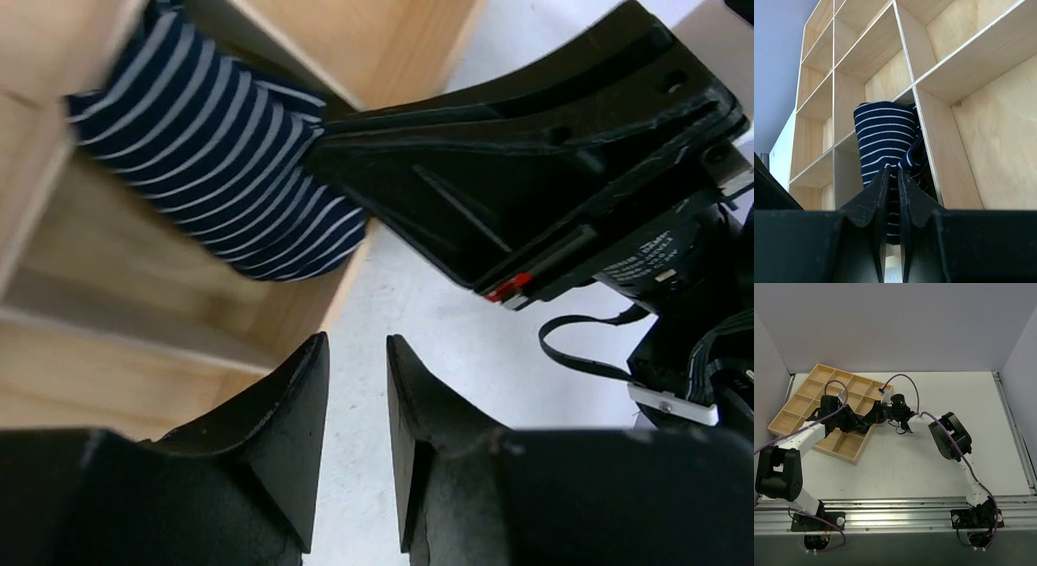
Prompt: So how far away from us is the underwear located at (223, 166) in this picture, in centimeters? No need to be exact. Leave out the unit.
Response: 14

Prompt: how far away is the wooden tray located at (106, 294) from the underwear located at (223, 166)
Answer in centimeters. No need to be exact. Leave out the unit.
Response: 8

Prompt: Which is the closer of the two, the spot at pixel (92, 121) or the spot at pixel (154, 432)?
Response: spot at pixel (92, 121)

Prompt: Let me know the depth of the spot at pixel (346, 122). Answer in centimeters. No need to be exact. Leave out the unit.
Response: 15

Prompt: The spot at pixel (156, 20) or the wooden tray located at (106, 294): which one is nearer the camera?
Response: spot at pixel (156, 20)

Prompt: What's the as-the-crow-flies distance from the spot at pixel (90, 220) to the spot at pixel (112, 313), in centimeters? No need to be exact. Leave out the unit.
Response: 4

